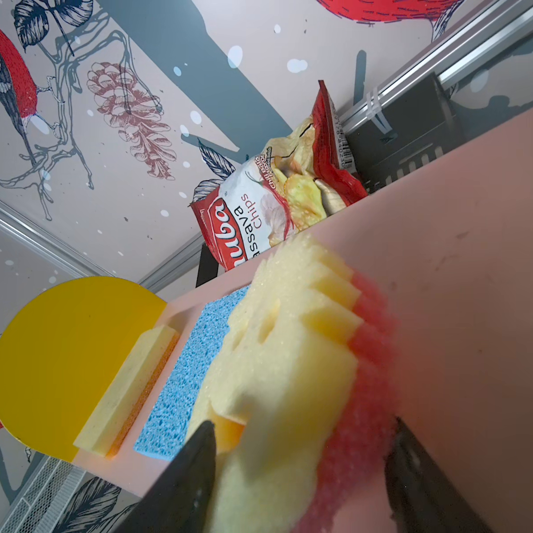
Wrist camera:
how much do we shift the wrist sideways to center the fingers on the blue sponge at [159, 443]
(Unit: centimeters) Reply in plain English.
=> My estimate is 9.4 centimeters left.
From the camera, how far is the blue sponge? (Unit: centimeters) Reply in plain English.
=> Around 19.6 centimeters.
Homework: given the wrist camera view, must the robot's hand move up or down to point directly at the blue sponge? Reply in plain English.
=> That's a move down.
